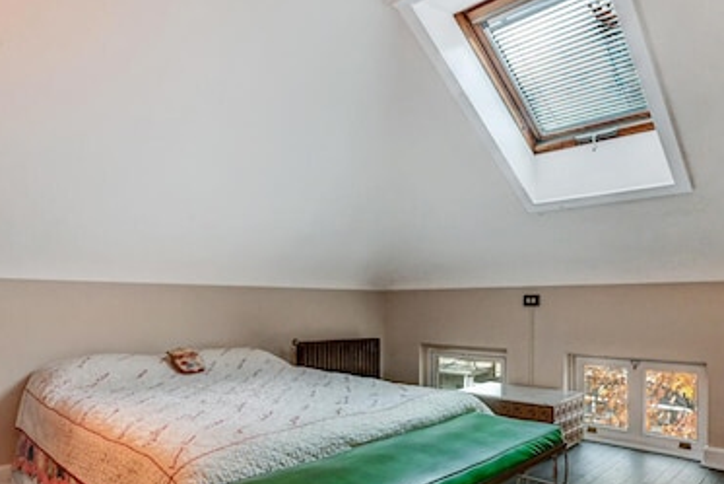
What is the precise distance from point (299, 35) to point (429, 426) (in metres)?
1.98

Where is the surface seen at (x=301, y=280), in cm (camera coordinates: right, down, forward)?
(-52, 38, 449)

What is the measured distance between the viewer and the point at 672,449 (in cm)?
334

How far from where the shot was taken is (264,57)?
262 cm

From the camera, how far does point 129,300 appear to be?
3.58 m

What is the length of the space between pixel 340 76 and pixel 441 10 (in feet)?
2.06

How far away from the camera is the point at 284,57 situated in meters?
2.66

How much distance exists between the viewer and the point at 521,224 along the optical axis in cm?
363

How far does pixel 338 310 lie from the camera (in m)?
4.86

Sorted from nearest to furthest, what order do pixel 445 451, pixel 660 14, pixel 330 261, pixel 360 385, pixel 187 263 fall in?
pixel 445 451 → pixel 660 14 → pixel 360 385 → pixel 187 263 → pixel 330 261

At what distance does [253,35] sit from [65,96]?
88 centimetres

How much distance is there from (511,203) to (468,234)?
0.54 m

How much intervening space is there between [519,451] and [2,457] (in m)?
3.02

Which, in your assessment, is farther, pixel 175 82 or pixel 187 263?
pixel 187 263

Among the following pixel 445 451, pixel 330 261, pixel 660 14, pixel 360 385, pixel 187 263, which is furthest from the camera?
pixel 330 261

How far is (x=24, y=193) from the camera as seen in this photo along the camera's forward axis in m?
2.74

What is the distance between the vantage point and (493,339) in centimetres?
438

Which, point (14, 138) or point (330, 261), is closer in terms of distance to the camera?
point (14, 138)

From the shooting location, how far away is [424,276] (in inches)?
188

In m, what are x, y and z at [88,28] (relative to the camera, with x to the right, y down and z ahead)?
(-1.11, -0.85, 2.26)

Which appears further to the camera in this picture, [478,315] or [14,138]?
[478,315]

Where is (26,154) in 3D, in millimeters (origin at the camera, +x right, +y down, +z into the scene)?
(-1592, -393, 2582)

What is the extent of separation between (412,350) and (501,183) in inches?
89.1
